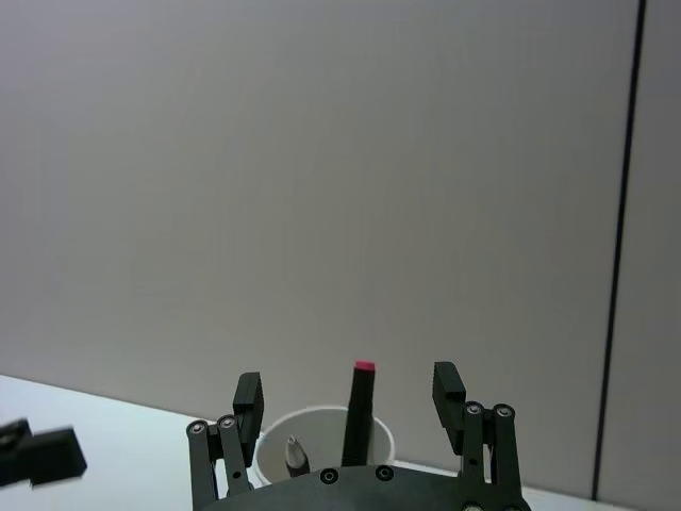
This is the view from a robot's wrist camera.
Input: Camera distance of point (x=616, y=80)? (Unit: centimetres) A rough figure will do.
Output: Roughly 26 cm from the viewpoint.
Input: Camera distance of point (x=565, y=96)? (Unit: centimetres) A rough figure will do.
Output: Roughly 27 cm from the viewpoint.
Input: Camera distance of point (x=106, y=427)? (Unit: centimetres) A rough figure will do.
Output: Roughly 47 cm from the viewpoint.
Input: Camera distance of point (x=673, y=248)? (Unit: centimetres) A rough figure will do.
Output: Roughly 27 cm from the viewpoint.
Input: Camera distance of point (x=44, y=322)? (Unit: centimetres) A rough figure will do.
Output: Roughly 55 cm from the viewpoint.
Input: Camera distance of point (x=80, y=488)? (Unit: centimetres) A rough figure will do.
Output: Roughly 38 cm from the viewpoint.
